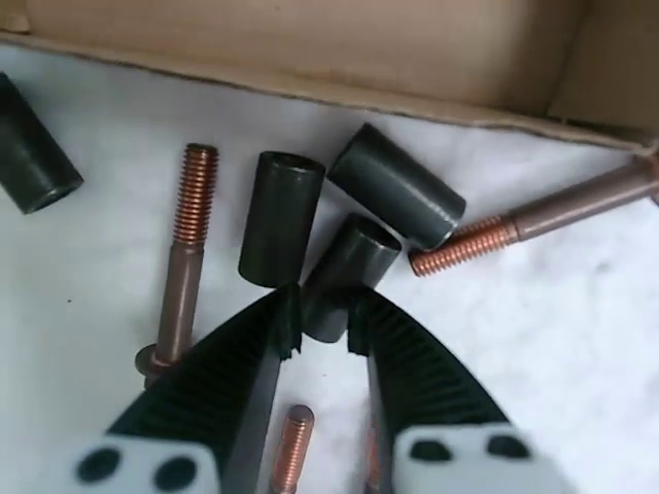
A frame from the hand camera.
[request] Is point x=126, y=226 more than 0.3 meters from where the picture was taken? Answer yes or no.
[reply] no
[request] closer to camera: point x=385, y=430 or the sleeve seen at x=349, y=273?
[reply] point x=385, y=430
[request] I need to know which is nearer the camera, point x=382, y=430 or point x=535, y=204.
[reply] point x=382, y=430
[request] Work out how far point x=564, y=110 is from the camera's viewpoint. (Unit: m) Leave out the unit.
[reply] 0.11
[request] Please tell me the depth of point x=328, y=43 as seen from the camera. (Unit: m) Leave out the unit.
[reply] 0.12
